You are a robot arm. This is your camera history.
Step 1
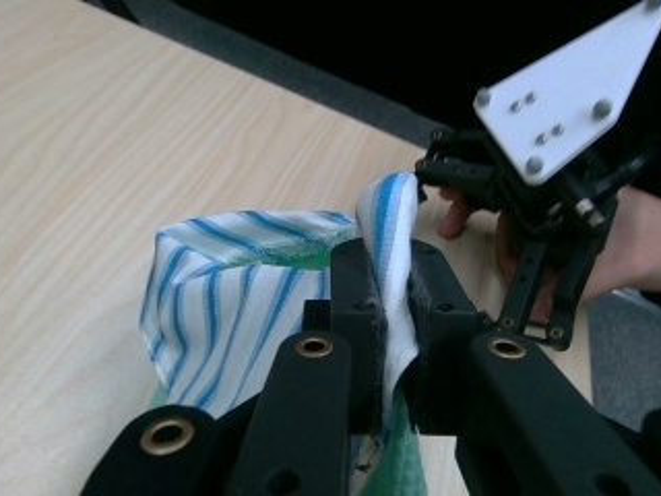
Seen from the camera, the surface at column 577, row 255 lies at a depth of 21.3 centimeters.
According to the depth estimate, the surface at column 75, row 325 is 21.4 centimeters from the camera.
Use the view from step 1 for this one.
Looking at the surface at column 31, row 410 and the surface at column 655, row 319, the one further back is the surface at column 655, row 319.
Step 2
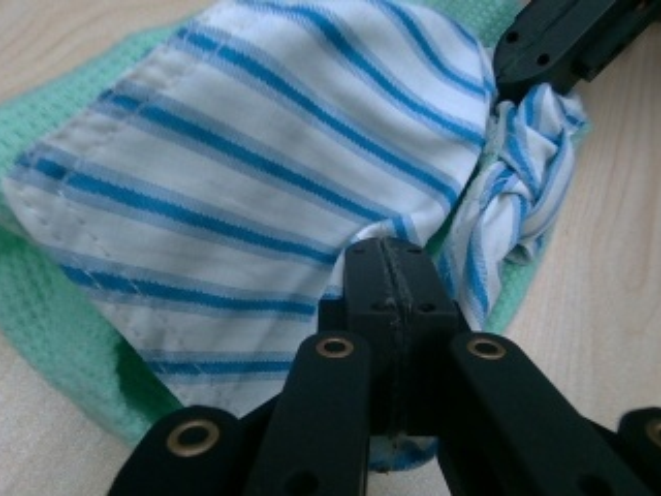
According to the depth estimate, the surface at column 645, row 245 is 14.2 centimeters from the camera.
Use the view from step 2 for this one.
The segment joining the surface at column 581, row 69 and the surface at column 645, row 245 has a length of 6.2 centimeters.
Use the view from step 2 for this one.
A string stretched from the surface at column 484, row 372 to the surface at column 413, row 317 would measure 1.5 centimeters.
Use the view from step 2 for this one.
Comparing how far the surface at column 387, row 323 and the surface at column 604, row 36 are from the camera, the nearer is the surface at column 387, row 323.
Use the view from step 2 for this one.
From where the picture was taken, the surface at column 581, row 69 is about 12.3 centimeters away.
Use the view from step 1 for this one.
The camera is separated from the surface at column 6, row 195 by 24.8 centimeters.
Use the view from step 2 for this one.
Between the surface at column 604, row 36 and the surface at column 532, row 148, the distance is 3.5 centimeters.
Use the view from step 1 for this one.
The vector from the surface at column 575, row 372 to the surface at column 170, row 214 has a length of 26.0 centimeters.
